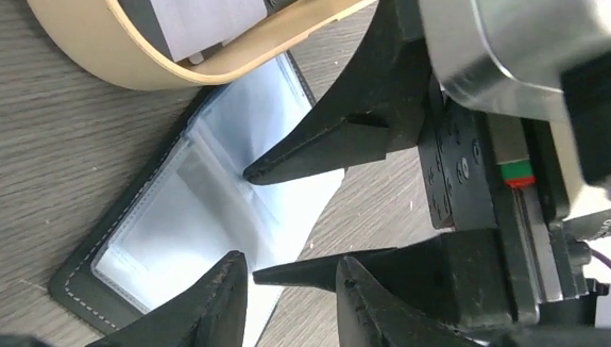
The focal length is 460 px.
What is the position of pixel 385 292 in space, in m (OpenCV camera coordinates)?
(0.019, 0.028, 0.106)

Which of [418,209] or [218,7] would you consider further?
[418,209]

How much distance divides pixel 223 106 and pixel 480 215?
113mm

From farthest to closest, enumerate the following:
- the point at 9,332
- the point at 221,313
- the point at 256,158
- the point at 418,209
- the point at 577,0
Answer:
the point at 418,209
the point at 256,158
the point at 9,332
the point at 221,313
the point at 577,0

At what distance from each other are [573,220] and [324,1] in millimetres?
155

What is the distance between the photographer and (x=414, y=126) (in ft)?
0.594

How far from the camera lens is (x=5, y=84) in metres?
0.132

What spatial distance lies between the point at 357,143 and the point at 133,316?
4.22 inches

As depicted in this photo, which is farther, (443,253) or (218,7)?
(218,7)

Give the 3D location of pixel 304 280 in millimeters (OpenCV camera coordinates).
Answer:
(0, 41, 172)

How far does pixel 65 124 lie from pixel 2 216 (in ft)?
0.113

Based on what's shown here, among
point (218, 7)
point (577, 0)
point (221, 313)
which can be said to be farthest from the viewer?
point (218, 7)

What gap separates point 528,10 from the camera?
2.57 inches

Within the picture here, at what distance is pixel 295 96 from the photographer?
0.236 meters

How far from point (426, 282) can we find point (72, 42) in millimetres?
119

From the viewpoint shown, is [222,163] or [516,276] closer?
[516,276]

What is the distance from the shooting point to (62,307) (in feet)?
0.476

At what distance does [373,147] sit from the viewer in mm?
191

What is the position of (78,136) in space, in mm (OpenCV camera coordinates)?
(-75, -12, 150)

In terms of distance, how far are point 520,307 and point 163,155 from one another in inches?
5.17

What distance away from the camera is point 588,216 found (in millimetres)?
133

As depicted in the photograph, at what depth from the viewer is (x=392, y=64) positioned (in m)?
0.133

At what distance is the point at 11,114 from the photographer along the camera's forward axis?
0.437ft
